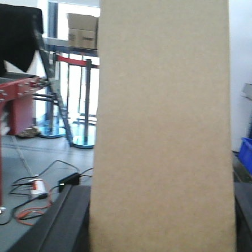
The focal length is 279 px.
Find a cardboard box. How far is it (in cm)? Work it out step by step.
Location: (164, 112)
Edges: (96, 135), (230, 135)
Apparent size = 230 - 96 = 134 px
True size ~ 4.4 cm
Depth = focal length * true size / apparent size = 279 * 4.4 / 134 = 9.2 cm
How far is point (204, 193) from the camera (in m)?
0.088
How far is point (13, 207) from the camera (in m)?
1.751
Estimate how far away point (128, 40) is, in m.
0.095
